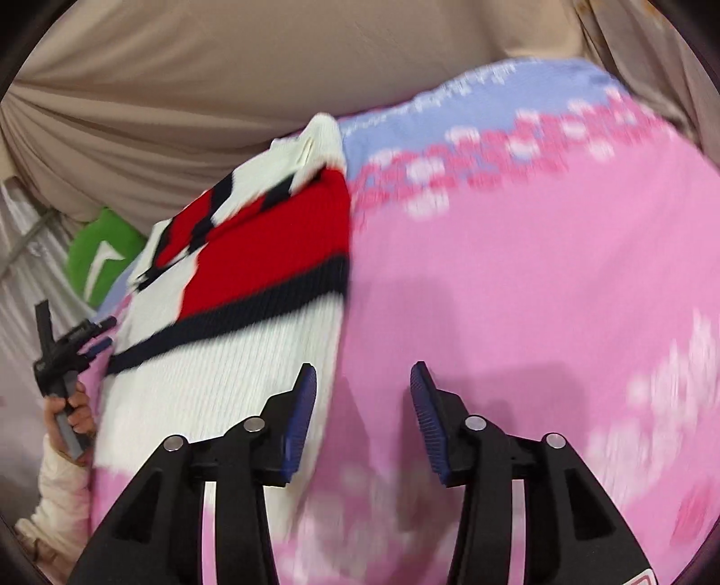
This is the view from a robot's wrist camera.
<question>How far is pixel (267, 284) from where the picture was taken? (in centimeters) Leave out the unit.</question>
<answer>24.6</answer>
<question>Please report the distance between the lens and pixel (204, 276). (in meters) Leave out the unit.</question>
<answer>0.318</answer>
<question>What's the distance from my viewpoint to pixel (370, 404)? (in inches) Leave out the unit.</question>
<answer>5.7</answer>
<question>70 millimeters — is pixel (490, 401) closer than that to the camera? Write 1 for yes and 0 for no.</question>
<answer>0</answer>
